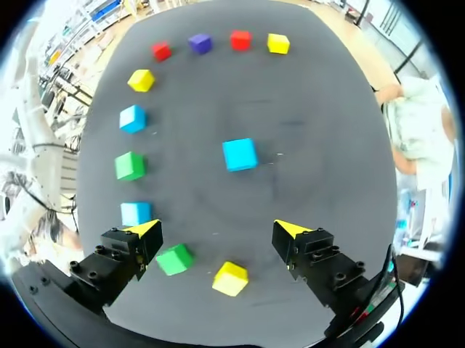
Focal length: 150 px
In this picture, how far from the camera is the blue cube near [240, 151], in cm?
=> 16cm
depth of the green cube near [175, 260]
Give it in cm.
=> 15cm
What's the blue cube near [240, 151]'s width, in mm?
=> 33mm
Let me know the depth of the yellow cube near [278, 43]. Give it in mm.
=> 189mm
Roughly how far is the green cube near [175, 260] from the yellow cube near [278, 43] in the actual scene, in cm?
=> 37cm
